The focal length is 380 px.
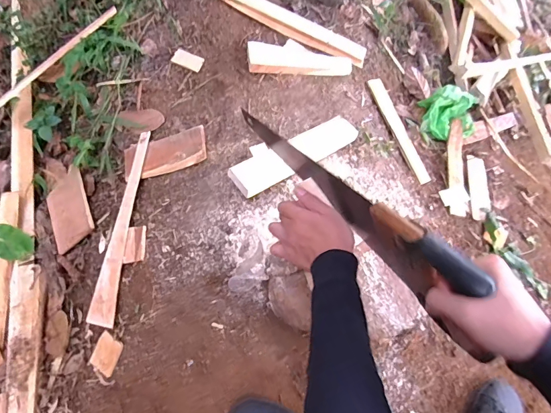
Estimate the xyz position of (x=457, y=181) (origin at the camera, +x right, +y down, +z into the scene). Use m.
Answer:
(0.460, -0.066, 0.983)

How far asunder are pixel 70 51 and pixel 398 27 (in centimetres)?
90.6

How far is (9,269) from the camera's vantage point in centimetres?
81.9

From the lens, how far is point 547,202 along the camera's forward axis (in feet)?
3.581

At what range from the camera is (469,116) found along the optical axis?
110.8 cm

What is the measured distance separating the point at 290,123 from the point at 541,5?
1.972m

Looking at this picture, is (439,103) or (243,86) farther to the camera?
(439,103)

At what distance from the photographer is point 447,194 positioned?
0.960 metres

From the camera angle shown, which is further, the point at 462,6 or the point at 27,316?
the point at 462,6

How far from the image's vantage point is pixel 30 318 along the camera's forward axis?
2.565 feet

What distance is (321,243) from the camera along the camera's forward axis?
511mm

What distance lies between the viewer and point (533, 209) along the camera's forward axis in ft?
3.388

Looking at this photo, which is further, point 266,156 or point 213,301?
point 266,156

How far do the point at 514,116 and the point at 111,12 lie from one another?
3.866ft

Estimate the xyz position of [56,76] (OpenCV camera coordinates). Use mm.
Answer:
(-538, -318, 890)

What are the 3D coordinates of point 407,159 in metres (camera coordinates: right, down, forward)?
(0.322, -0.118, 0.943)

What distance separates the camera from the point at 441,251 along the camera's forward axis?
37.1 cm

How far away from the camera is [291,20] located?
921 mm

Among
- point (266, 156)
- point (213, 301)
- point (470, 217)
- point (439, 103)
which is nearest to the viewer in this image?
point (213, 301)

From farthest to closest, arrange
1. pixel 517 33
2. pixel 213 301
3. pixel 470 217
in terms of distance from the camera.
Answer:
pixel 517 33 → pixel 470 217 → pixel 213 301

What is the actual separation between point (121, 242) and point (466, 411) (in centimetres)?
71.7

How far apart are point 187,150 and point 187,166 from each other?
3.5 cm

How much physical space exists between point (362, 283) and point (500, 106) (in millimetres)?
992
